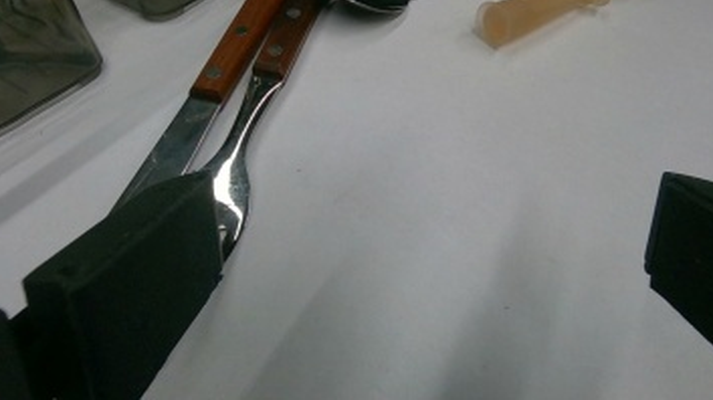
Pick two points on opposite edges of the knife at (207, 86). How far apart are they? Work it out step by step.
Physical size ≈ 1.4 cm
Edges: (197, 80), (227, 99)
Size in pixels = √((227 − 197)² + (99 − 80)²) = 36 px
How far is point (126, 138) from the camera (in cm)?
15.7
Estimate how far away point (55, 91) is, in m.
0.161
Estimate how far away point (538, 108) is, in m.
0.187
